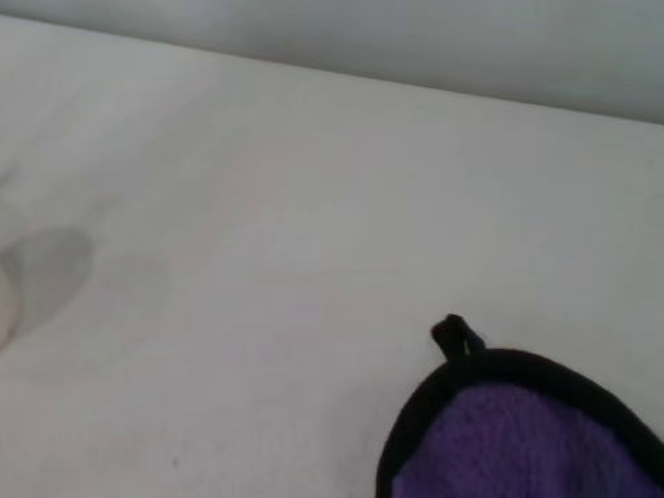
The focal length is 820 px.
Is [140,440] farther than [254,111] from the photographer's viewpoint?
No

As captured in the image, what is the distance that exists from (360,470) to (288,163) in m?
0.175

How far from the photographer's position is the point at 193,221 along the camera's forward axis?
0.388 metres

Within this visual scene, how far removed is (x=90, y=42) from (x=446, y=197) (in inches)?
12.78

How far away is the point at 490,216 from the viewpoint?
339 millimetres

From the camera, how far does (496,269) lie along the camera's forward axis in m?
0.320

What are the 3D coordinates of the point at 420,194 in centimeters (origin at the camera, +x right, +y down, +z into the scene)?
(3.9, -2.4, 36.0)

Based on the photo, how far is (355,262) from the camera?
0.340 meters

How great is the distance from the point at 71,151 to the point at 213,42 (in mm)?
149

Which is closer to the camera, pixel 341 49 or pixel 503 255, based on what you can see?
pixel 503 255

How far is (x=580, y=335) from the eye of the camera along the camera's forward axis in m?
0.291

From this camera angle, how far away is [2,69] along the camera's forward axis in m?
0.577

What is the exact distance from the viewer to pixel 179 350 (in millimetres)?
332

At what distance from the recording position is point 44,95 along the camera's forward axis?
0.529m

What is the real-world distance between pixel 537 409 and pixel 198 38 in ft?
1.297

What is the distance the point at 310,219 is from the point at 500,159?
8.8 centimetres

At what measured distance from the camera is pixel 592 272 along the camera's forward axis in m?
0.306

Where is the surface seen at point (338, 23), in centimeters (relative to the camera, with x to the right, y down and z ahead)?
(0.4, -13.4, 48.7)

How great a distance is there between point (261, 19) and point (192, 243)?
20.6 centimetres

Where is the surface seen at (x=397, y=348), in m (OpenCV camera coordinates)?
(0.024, 0.037, 0.304)
